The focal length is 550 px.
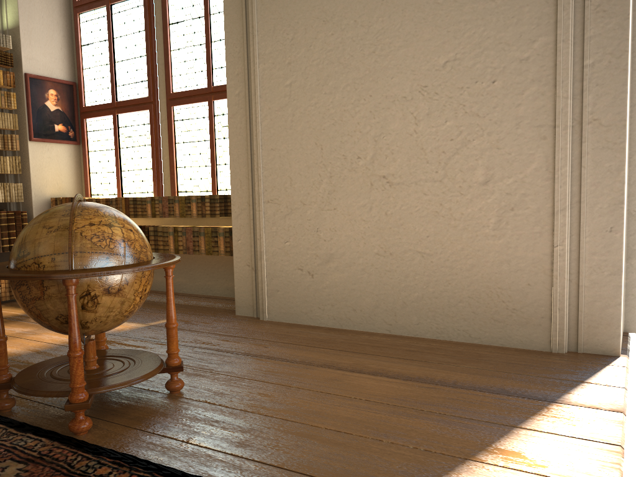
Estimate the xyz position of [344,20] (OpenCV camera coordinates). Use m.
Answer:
(0.26, -2.26, 5.42)

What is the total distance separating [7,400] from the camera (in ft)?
12.0

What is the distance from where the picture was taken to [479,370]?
4.30m

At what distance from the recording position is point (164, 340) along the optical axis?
548 cm

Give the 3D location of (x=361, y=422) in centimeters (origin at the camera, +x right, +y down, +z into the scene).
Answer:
(27, 106, 339)

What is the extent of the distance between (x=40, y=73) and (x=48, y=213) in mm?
6046

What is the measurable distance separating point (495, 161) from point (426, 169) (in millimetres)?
629

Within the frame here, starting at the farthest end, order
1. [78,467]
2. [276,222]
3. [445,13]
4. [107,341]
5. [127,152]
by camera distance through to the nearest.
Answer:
[127,152], [276,222], [107,341], [445,13], [78,467]

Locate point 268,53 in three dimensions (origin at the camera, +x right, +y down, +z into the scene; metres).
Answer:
(-0.53, -2.10, 5.89)

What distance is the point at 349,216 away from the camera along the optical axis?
559cm

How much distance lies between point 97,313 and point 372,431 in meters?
1.85

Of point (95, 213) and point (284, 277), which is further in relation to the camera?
point (284, 277)

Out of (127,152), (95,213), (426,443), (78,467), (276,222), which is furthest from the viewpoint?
(127,152)

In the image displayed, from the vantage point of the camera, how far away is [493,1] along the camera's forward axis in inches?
185

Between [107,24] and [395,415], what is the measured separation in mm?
7585

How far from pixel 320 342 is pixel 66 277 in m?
2.65

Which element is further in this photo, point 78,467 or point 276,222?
point 276,222

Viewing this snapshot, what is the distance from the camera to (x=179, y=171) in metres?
8.01

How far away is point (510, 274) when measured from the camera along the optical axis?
4.85 metres

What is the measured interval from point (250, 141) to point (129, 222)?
2.77 meters

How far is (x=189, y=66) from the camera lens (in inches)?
304

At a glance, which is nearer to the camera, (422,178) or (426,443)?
(426,443)

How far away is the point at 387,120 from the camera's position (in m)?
5.29
